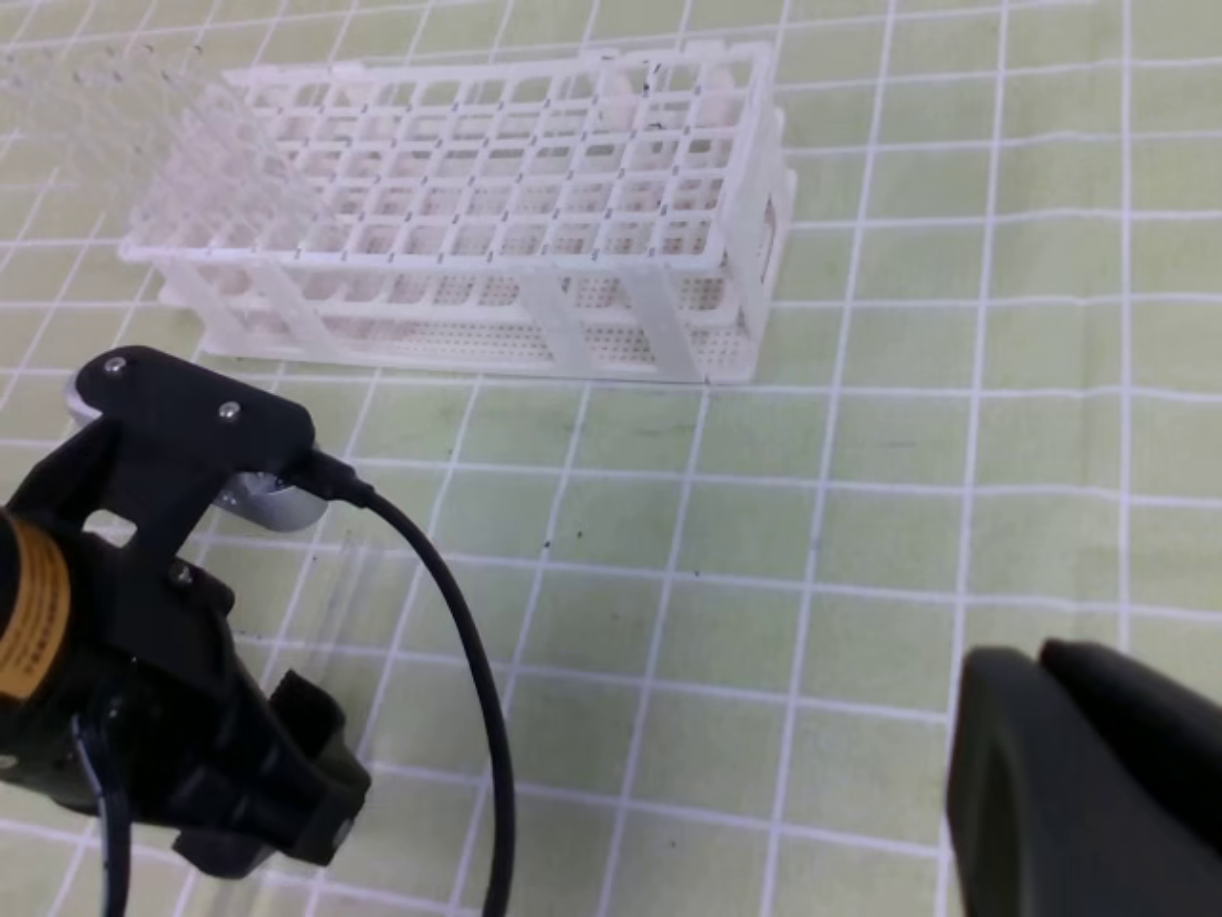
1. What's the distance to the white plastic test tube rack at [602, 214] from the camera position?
40.4 cm.
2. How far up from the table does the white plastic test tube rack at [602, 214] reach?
6.8 cm.
